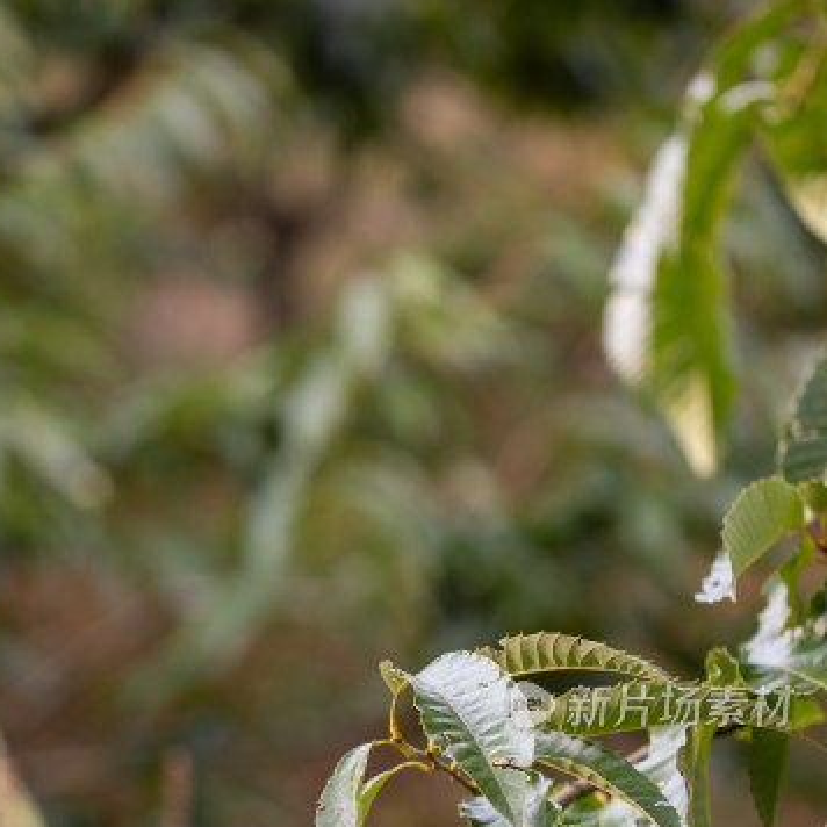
What's the camera's distance to the drooping leaf located at (688, 254) in mm? Tell me briefly. 777 millimetres from the camera.
Between the drooping leaf located at (688, 254) and the surface at (707, 193), how far is it in mm? Tell me briefly. 24 millimetres
Distance from the surface at (777, 105) to the surface at (437, 695) in mm? Answer in a sentence. My estimate is 417 millimetres.
Depth reading at the surface at (698, 347) in mm? Tell me briefly. Roughly 797 millimetres.
